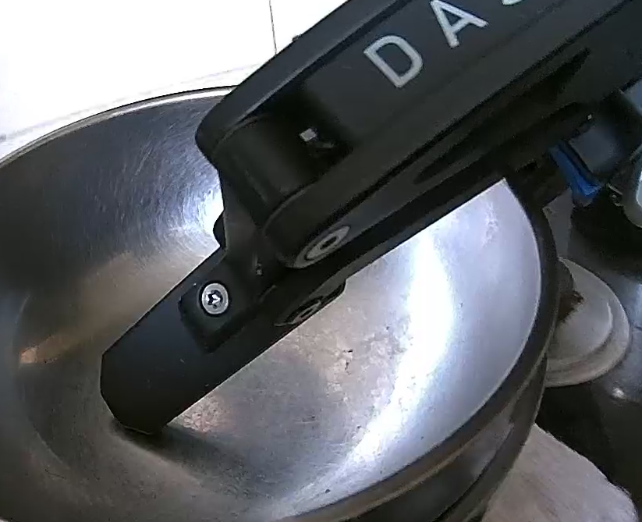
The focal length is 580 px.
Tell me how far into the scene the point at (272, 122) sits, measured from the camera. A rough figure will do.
The depth is 78 millimetres.
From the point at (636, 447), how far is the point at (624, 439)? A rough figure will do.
9 millimetres
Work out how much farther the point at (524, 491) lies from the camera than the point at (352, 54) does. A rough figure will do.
by 203 millimetres
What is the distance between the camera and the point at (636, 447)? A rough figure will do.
The depth is 302 millimetres.
